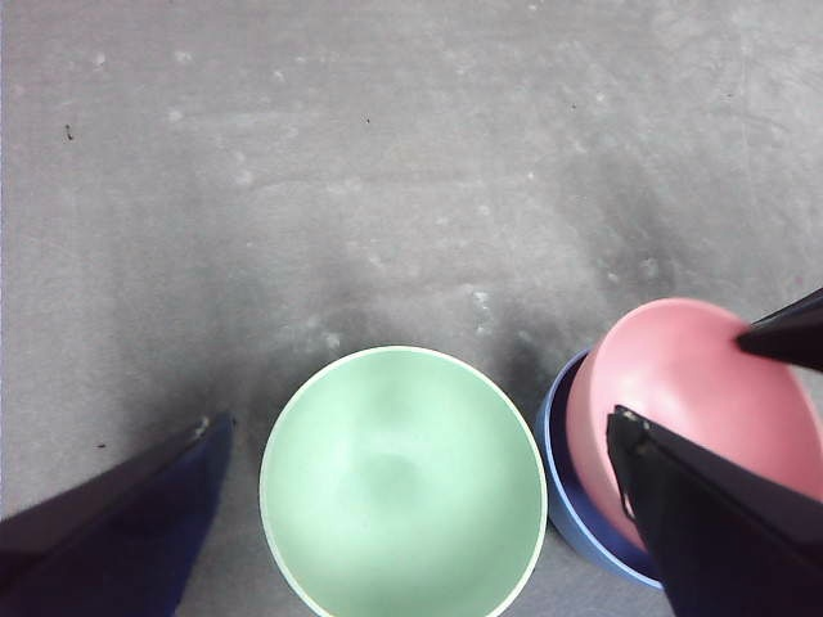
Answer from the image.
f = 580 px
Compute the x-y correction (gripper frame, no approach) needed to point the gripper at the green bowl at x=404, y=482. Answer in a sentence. Shift 1.1 centimetres left and 16.0 centimetres down.
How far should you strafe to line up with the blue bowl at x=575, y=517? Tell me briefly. Maybe 8.3 centimetres right.
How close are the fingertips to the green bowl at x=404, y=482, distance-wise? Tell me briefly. 25.1 centimetres from the fingertips.
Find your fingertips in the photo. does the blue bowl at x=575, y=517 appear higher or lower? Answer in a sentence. The blue bowl at x=575, y=517 is lower in the photo.
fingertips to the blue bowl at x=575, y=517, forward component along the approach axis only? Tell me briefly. 14.3 centimetres forward.
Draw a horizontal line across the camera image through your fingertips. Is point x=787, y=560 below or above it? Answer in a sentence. In the camera image, point x=787, y=560 is below the fingertips.
